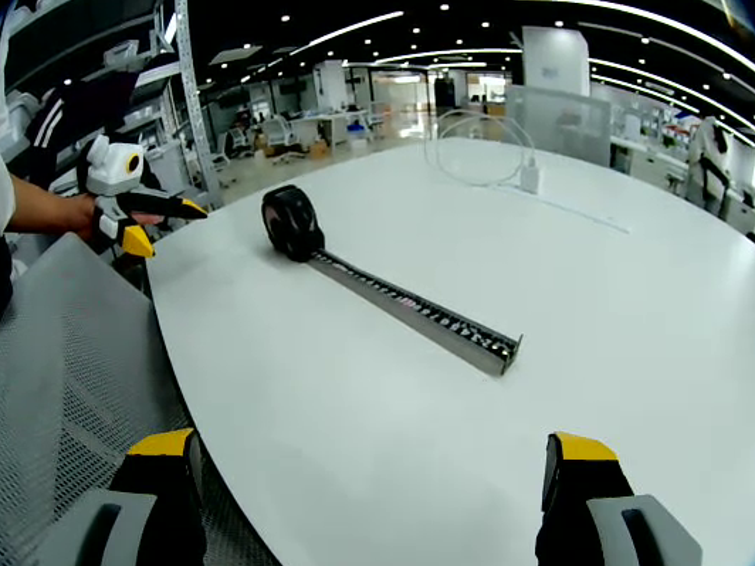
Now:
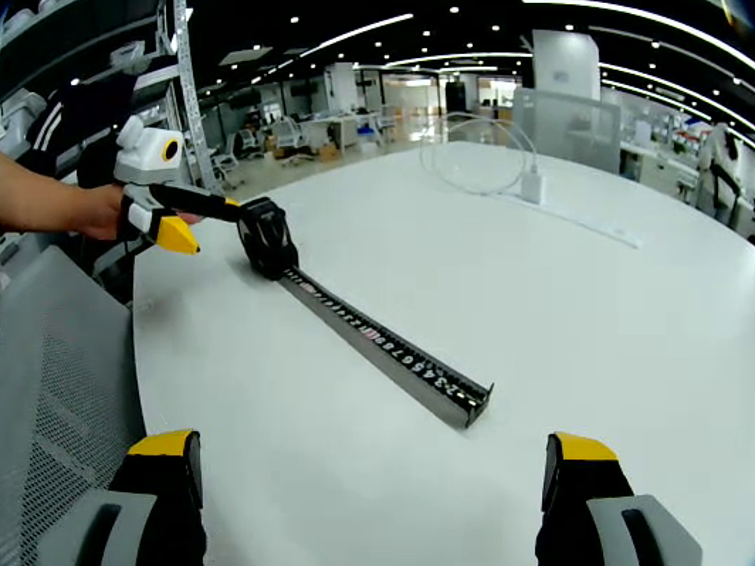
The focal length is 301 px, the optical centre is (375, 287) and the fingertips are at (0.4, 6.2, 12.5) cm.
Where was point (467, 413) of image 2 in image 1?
[502, 361]
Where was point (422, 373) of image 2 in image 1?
[458, 332]
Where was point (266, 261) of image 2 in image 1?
[294, 245]
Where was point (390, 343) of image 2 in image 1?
[427, 310]
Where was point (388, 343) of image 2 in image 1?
[424, 310]
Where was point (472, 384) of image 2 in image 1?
[503, 338]
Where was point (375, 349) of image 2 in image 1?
[413, 315]
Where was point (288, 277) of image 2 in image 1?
[317, 259]
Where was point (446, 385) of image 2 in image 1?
[481, 339]
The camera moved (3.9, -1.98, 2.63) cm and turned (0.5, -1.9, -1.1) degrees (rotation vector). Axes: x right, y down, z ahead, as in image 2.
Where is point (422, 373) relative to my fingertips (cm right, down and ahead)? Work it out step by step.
Match in image 1: (458, 332)
Lens distortion: small
With the camera's turn undone = (458, 332) rotated by (-0.5, 1.9, 1.1) degrees = (468, 337)
Disparity in x = 468 - 422 = 46 px
Pixels from centre = 468 - 375 = 93 px
Depth = (focal length · move right - pixels from centre · move ahead) / disparity = (301 · 3.9 - 93 · 2.63) / 46 = (1173.9 - 244.59) / 46 = 929.31 / 46 = 20.2 cm
Right of the camera ≈ 3.2 cm
Down from the camera ≈ 6.0 cm
Offset = (right, down, depth) - fingertips = (3.2, 6.0, 20.2) - (0.4, 6.2, 12.5) = (2.8, -0.2, 7.7) cm
If I closed now, would that point be between the fingertips? no
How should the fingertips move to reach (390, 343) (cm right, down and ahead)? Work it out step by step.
Match in image 1: (427, 310)
Lens distortion: small
With the camera's turn undone = (427, 310) rotated by (-0.5, 1.9, 1.1) degrees = (437, 314)
Disparity in x = 437 - 390 = 47 px
Pixels from centre = 437 - 375 = 62 px
Depth = (focal length · move right - pixels from centre · move ahead) / disparity = (301 · 3.9 - 62 · 2.63) / 47 = (1173.9 - 163.06) / 47 = 1010.84 / 47 = 21.5 cm
Right of the camera = (x - centre x) · depth / focal length = (390 - 375) · 21.5 / 301 = 1.1 cm
Down from the camera = (y - centre y) · depth / focal length = (343 - 287) · 21.5 / 301 = 4.0 cm
Offset = (right, down, depth) - fingertips = (1.1, 4.0, 21.5) - (0.4, 6.2, 12.5) = (0.7, -2.2, 9.0) cm
If I closed now, would that point be between the fingertips? no
